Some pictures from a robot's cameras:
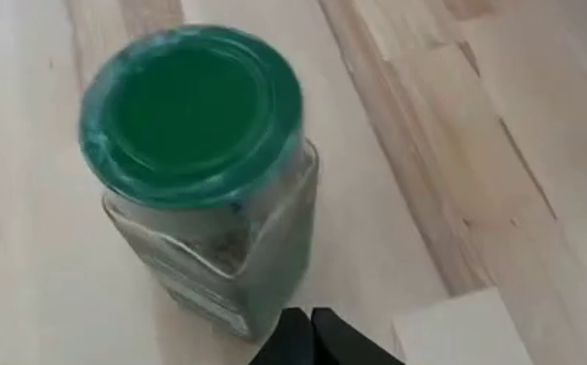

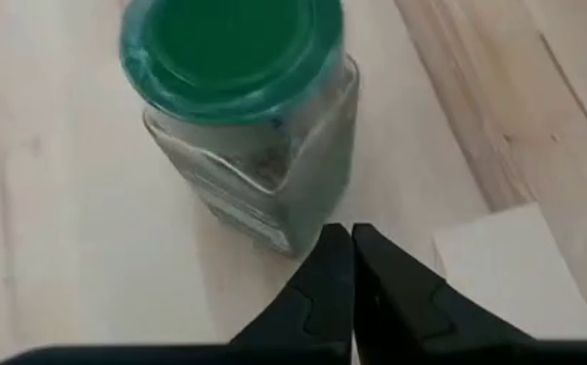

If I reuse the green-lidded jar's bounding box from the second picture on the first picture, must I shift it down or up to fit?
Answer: down
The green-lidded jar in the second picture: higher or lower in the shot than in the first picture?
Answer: higher
